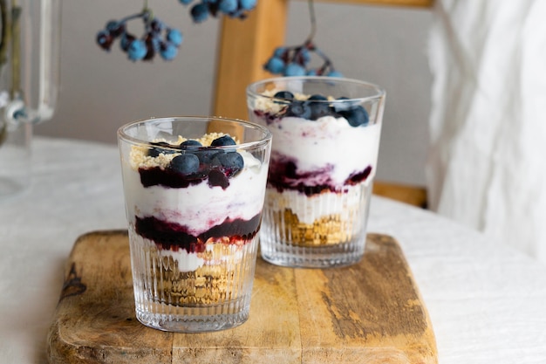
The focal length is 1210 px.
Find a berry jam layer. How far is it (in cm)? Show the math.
Pixel: (191, 241)
Endpoints: (137, 233), (257, 231)
Apparent size = sqrt((257 - 137)^2 + (233 - 231)^2) = 120 px
Physical size ≈ 6.1 cm
Distance = focal length * physical size / apparent size = 1210 * 6.1 / 120 = 61.5 cm
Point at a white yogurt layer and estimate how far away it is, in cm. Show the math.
Pixel: (198, 198)
Endpoints: (126, 203), (264, 193)
Apparent size = sqrt((264 - 126)^2 + (203 - 193)^2) = 138 px
Physical size ≈ 6.9 cm
Distance = focal length * physical size / apparent size = 1210 * 6.9 / 138 = 60.5 cm
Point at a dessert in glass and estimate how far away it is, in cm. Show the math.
Pixel: (193, 218)
Endpoints: (189, 332), (194, 117)
Apparent size = sqrt((194 - 189)^2 + (332 - 117)^2) = 215 px
Physical size ≈ 10.9 cm
Distance = focal length * physical size / apparent size = 1210 * 10.9 / 215 = 61.3 cm
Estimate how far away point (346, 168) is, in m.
0.712
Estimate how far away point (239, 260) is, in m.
0.630
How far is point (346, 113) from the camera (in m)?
0.703
